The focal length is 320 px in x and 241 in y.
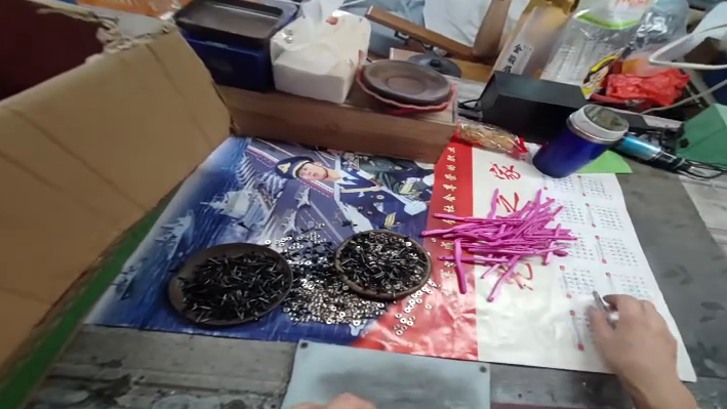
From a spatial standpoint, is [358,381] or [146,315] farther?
[146,315]

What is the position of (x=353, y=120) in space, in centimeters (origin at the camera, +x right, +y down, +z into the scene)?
(-1.0, -14.8, 47.0)

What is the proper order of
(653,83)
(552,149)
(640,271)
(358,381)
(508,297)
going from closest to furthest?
(358,381) < (508,297) < (640,271) < (552,149) < (653,83)

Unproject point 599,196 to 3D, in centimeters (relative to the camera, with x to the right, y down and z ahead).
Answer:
(40.6, -1.7, 52.3)

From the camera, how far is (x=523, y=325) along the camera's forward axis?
34.5 cm

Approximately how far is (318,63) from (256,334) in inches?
15.58

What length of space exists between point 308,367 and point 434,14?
1.490 meters

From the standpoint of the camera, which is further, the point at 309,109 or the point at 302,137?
the point at 302,137

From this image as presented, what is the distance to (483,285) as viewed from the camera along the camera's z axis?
381mm

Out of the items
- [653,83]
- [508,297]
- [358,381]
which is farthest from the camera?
[653,83]

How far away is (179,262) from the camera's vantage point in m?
0.369

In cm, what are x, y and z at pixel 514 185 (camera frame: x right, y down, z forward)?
(25.0, -4.0, 51.7)

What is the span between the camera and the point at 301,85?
43.2 centimetres

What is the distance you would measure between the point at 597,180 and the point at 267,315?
60.0cm

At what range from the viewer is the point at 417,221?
1.453 ft

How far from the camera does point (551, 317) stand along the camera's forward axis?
356 millimetres

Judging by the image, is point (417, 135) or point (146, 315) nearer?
point (146, 315)

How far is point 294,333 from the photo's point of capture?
1.050 feet

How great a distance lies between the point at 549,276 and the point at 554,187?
22.1 centimetres

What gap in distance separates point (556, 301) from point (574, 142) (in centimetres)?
33.3

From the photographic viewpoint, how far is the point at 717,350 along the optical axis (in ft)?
1.156

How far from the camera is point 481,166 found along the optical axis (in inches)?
21.28

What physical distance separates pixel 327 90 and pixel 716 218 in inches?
28.20
